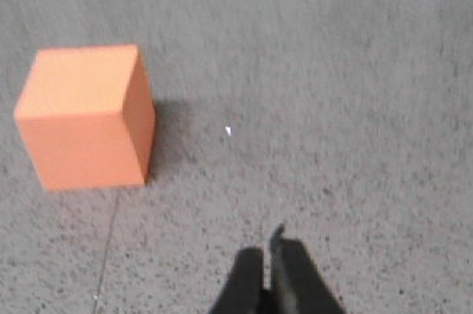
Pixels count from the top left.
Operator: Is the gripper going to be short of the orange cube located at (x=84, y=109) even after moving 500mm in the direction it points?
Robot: nope
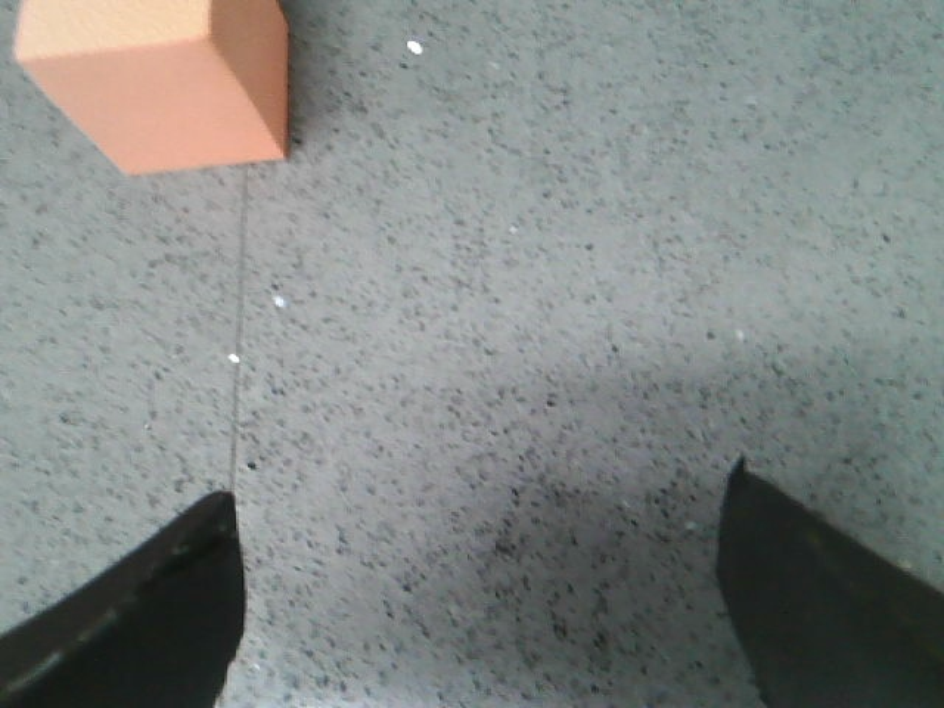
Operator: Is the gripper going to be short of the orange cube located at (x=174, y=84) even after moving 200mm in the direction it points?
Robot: nope
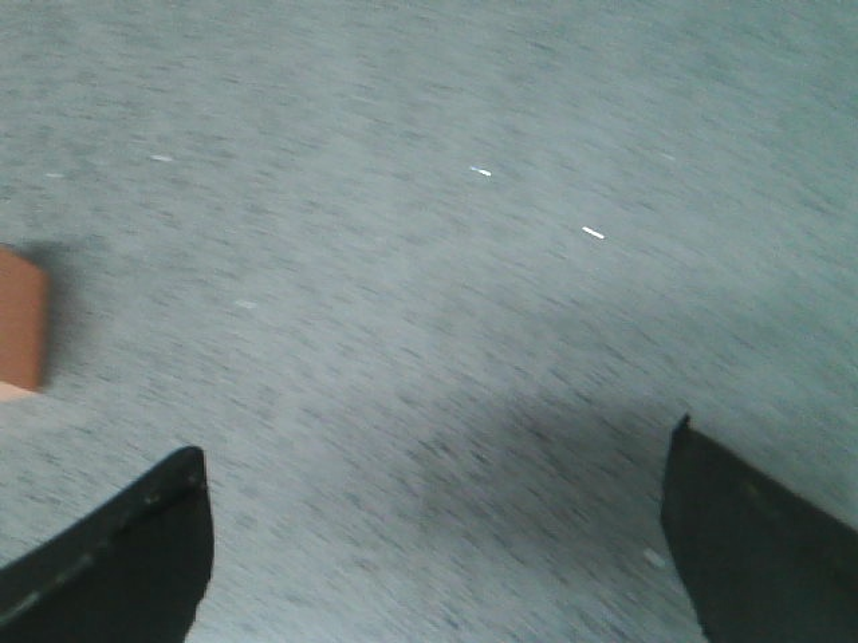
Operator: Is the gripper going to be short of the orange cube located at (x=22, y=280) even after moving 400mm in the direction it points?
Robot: nope
